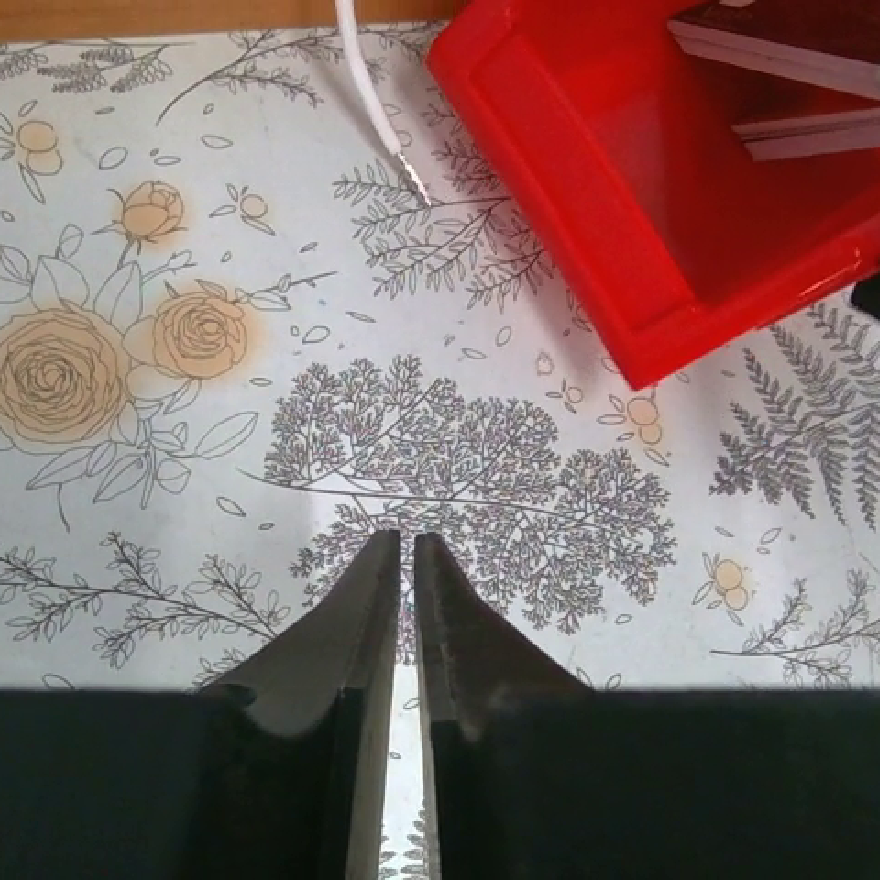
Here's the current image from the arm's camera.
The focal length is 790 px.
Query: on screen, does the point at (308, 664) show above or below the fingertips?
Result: In the photo, the point at (308, 664) is below the fingertips.
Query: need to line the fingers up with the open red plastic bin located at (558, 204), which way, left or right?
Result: Right, no doubt.
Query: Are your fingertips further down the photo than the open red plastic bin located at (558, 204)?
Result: Yes.
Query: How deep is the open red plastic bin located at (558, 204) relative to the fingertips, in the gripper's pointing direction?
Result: It's 12.6cm.
